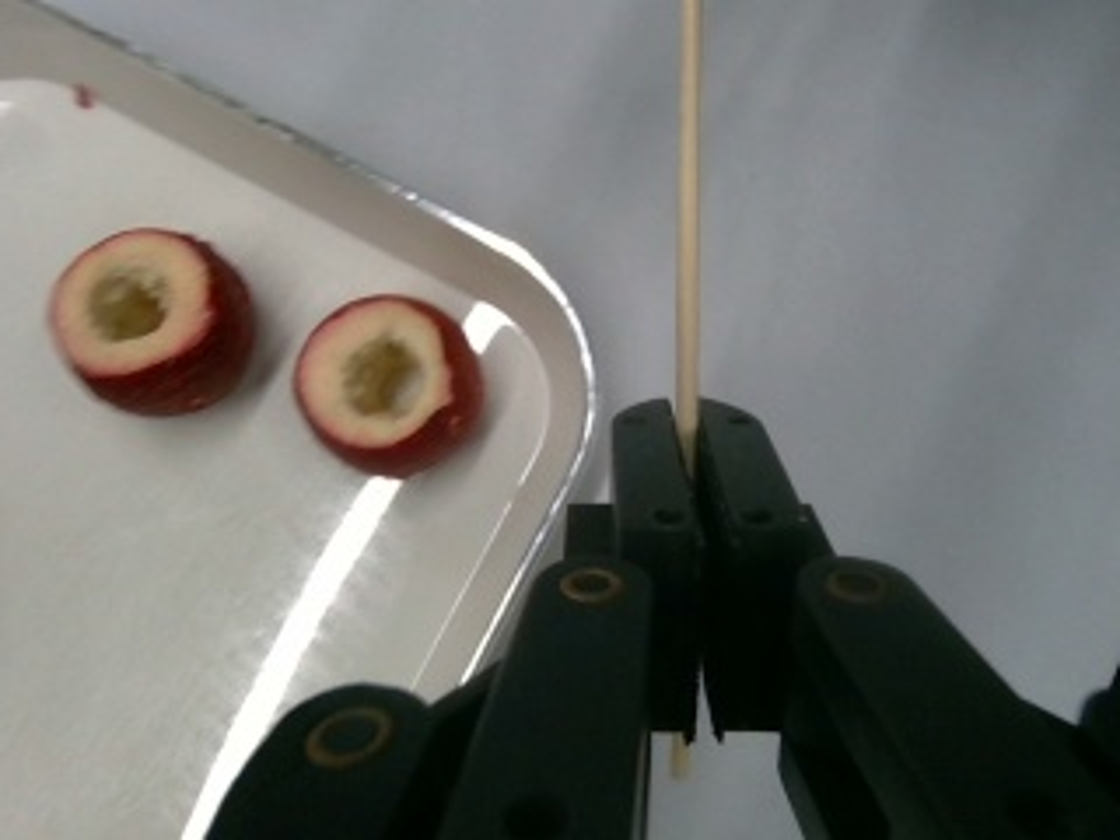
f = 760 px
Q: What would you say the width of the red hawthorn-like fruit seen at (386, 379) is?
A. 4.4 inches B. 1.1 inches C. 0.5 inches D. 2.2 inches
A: B
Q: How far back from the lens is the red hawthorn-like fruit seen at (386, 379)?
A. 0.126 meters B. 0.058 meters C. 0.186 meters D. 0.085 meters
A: A
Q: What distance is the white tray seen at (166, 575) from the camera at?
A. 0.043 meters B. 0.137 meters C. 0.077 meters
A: B
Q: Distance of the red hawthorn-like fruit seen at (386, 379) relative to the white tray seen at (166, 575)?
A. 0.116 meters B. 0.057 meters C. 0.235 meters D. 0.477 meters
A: B
